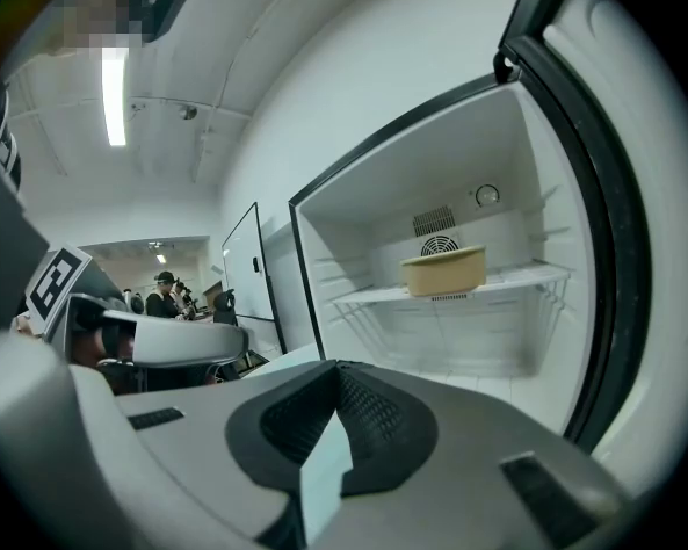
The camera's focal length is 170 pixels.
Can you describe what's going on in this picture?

A wide-angle view past a grey and black gripper shows an open white fridge compartment with a tan container on its wire shelf, while people are visible in the room behind.

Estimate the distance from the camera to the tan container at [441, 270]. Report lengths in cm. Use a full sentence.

The tan container at [441, 270] has a depth from the camera of 19.2 centimeters.

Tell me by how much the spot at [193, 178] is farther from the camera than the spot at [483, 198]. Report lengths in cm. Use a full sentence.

From the camera, the spot at [193, 178] is more distant than the spot at [483, 198] by 197.2 centimeters.

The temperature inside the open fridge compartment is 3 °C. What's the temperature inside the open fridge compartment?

It is 3 °C inside the fridge compartment.

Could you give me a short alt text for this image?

A robotic gripper in front of an open fridge holding a single tan container.

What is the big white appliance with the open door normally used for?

Keeping food cold

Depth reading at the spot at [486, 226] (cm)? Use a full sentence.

From where the picture was taken, the spot at [486, 226] is about 27.7 centimeters away.

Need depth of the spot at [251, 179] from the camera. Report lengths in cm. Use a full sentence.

Measured from the camera, the spot at [251, 179] is 149.4 centimeters away.

